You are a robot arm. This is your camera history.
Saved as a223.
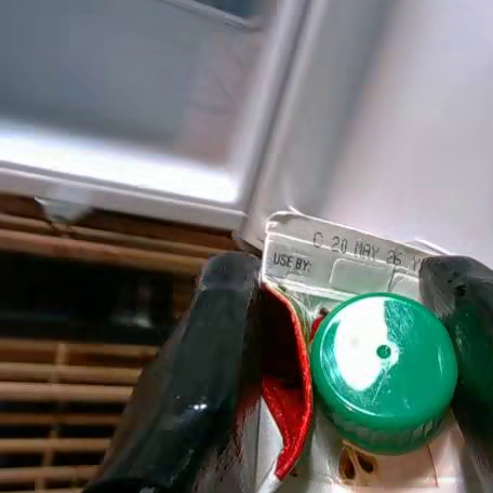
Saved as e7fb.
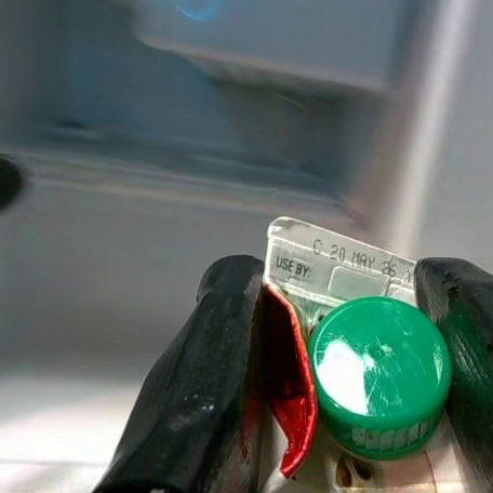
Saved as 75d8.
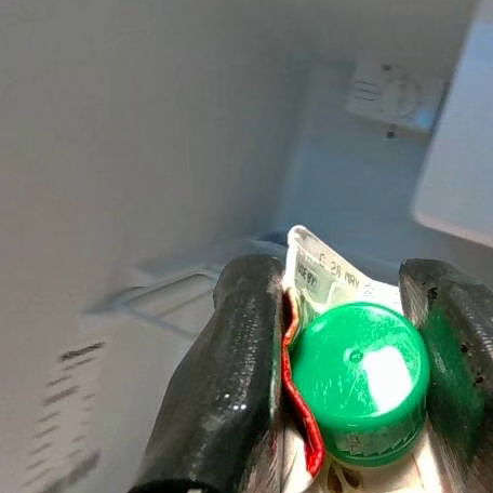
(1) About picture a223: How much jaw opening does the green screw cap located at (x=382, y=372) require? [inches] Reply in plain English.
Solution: The green screw cap located at (x=382, y=372): about 1.0 inches.
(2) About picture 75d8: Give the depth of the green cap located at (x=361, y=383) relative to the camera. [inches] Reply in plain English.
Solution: The green cap located at (x=361, y=383) sits about 3.0 inches away.
